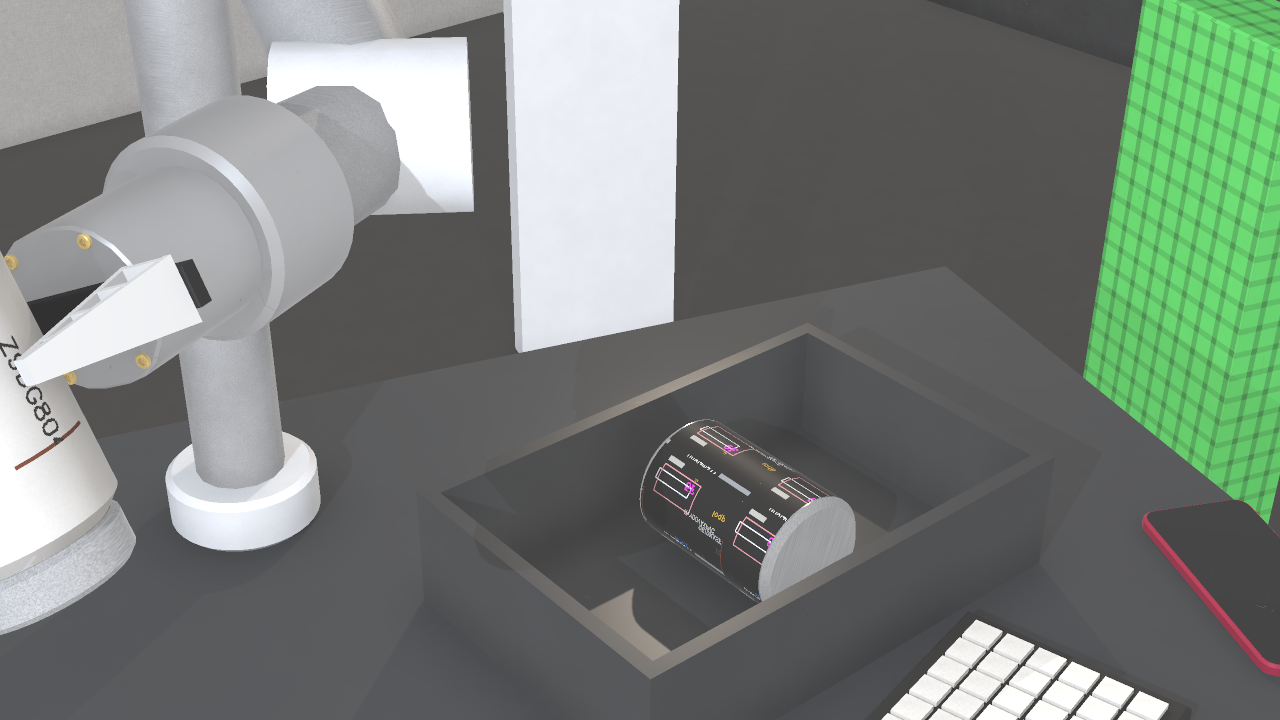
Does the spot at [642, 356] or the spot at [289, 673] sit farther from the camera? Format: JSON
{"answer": "spot at [642, 356]"}
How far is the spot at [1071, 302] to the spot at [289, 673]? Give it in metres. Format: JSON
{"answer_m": 2.452}
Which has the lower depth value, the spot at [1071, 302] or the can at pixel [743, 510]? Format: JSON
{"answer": "can at pixel [743, 510]"}
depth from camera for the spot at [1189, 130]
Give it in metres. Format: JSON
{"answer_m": 2.253}
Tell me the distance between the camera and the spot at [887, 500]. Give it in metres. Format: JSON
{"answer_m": 1.078}
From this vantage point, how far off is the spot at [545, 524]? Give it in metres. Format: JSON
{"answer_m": 1.023}
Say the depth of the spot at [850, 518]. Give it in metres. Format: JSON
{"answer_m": 0.971}
